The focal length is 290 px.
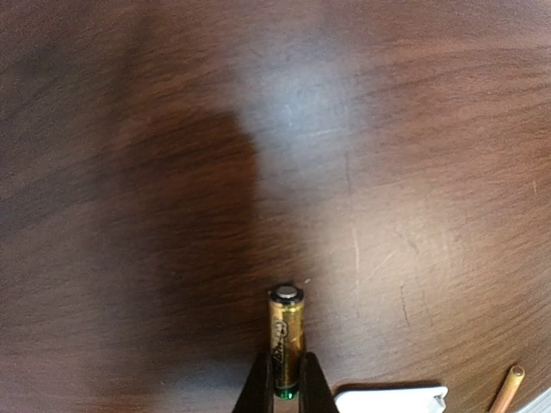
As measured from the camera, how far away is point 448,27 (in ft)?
0.247

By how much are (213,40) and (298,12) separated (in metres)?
0.026

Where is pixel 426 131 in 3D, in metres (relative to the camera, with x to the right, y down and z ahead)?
(0.046, -0.027, 0.083)

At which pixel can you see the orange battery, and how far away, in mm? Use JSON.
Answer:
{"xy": [508, 388], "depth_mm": 117}

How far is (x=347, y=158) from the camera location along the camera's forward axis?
82mm

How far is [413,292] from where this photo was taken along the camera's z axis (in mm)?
96

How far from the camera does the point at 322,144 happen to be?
0.265 ft

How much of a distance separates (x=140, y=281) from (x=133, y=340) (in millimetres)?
26

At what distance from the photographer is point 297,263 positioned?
0.088 meters

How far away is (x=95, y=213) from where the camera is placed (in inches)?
3.06

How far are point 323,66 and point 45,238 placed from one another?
107mm

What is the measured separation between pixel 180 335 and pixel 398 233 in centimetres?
8.1

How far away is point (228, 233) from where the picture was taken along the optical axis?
0.084 m

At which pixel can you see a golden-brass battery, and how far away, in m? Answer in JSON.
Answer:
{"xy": [286, 338], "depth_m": 0.085}

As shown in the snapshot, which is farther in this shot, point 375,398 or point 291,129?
point 375,398

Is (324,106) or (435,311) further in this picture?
(435,311)

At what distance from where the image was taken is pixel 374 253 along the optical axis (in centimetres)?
9.0

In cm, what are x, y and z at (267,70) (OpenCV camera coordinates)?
(-0.4, -4.1, 7.4)
